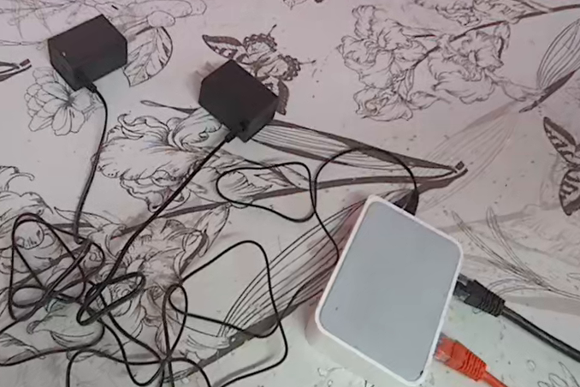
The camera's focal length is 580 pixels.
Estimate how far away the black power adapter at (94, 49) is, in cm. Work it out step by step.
Physical size ≈ 5.5 cm
Edges: (55, 69), (123, 35)
Size in pixels = sqrt((123 - 55)^2 + (69 - 35)^2) = 76 px
Distance from the camera = focal length * physical size / size in pixels = 580 * 5.5 / 76 = 42.0 cm
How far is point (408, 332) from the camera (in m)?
0.338
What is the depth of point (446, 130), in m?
0.464
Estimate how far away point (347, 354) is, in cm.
33.1
